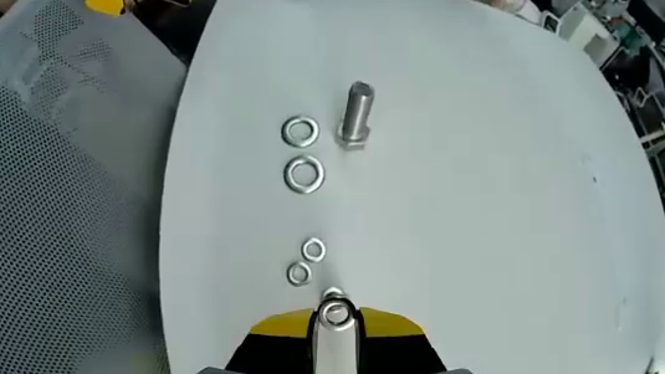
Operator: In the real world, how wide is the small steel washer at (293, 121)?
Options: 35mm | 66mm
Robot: 35mm
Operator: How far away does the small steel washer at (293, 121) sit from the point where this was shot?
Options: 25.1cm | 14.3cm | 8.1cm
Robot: 25.1cm
